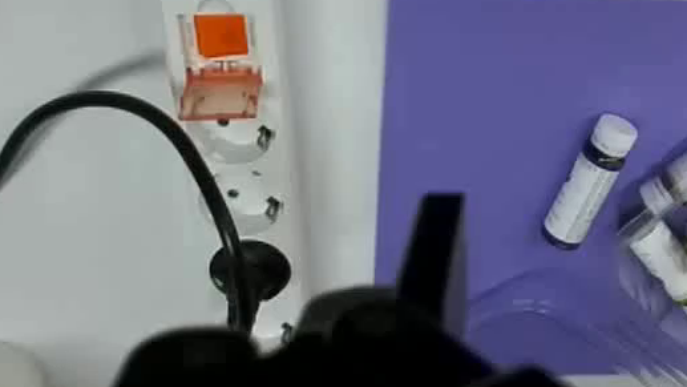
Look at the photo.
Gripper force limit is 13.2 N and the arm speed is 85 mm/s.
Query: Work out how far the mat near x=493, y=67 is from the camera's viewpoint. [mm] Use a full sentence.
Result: The z-distance from the camera to the mat near x=493, y=67 is 489 millimetres.
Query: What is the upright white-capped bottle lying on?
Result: The purple surface
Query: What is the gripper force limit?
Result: 13.2 N
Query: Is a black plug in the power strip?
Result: Yes, it is
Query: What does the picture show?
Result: A white power strip with a black cord plugged in sits on a white surface beside a purple area holding small bottles, with dark gripper parts at the bottom edge.
